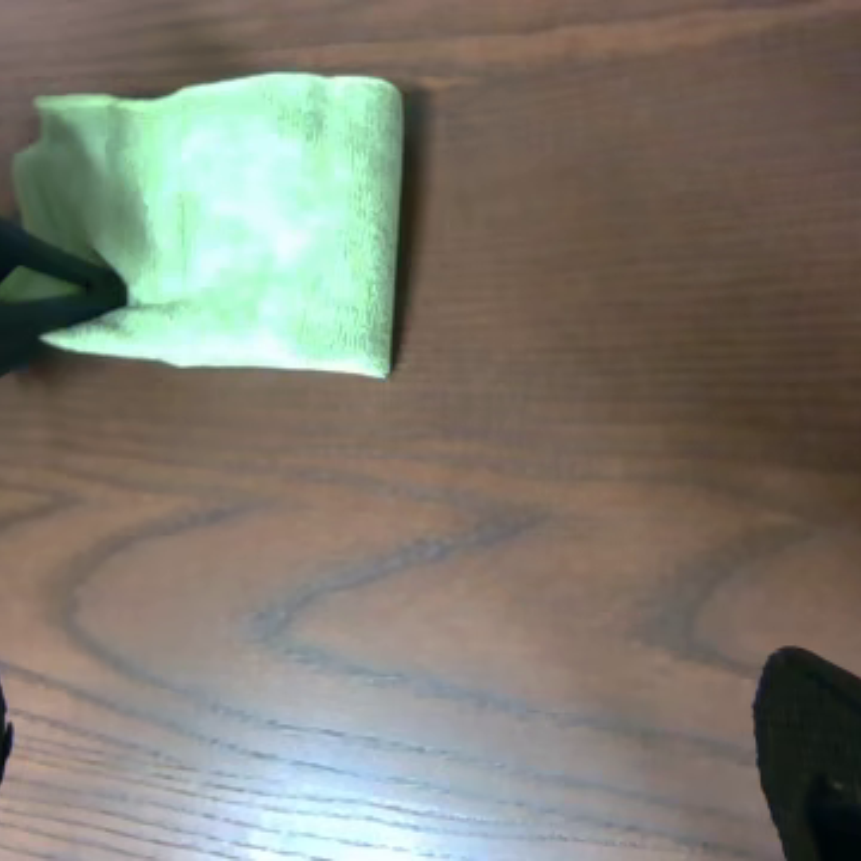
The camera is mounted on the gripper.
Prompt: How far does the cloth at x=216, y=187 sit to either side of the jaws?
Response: 6.3 centimetres to the left

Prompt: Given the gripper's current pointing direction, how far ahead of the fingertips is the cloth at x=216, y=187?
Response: about 25.5 centimetres

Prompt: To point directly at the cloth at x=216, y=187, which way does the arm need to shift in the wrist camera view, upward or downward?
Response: up

